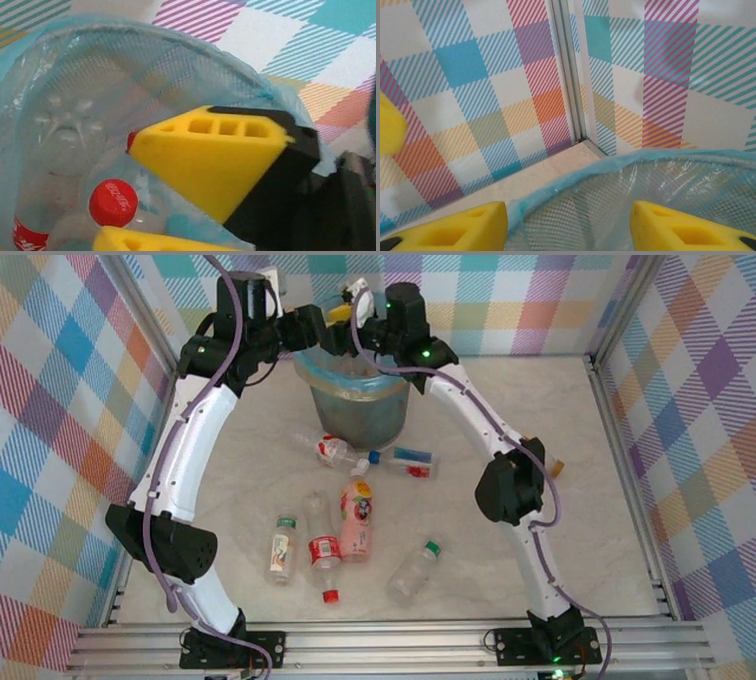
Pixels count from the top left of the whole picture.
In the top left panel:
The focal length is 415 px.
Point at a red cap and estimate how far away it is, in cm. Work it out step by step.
Location: (111, 202)
Edges: (88, 200), (137, 204)
Size in pixels = √((137 − 88)² + (204 − 200)²) = 49 px
Actual size ≈ 3.1 cm
Distance from the camera = focal length × actual size / size in pixels = 415 × 3.1 / 49 = 26.3 cm
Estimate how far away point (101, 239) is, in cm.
14.0
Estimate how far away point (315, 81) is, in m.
0.57
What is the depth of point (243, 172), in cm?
17.7
